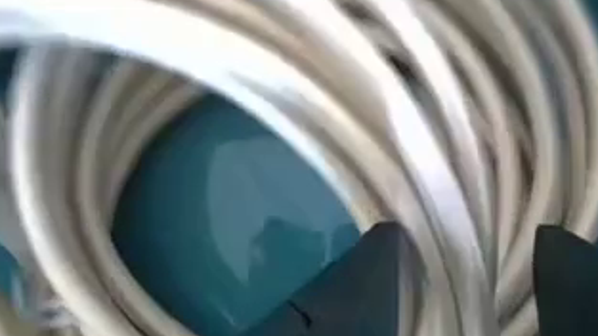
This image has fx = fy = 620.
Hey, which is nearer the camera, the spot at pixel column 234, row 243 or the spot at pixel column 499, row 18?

the spot at pixel column 499, row 18

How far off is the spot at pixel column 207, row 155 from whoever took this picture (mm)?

183 millimeters

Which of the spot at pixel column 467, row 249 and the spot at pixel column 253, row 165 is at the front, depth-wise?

the spot at pixel column 467, row 249

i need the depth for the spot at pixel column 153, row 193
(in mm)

186 millimeters

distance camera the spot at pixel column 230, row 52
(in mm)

113 millimeters

